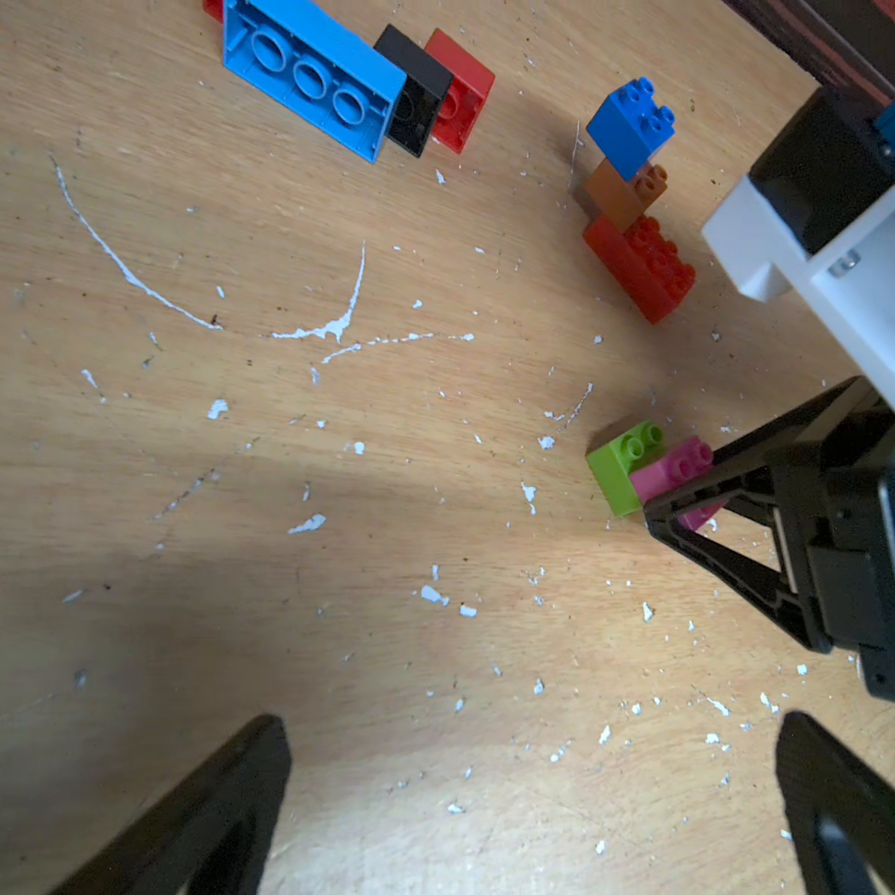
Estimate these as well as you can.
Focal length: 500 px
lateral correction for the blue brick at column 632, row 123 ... Right
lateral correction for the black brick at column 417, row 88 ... Left
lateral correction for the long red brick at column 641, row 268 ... Right
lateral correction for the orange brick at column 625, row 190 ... Right
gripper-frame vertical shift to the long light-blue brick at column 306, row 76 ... 12.4 cm up
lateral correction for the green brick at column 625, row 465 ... Right
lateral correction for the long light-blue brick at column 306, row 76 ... Left
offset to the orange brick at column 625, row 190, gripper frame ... 5.4 cm right, 8.4 cm up, 22.4 cm forward
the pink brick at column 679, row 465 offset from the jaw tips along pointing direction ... 11.7 cm
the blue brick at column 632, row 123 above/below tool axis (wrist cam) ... 11.1 cm up
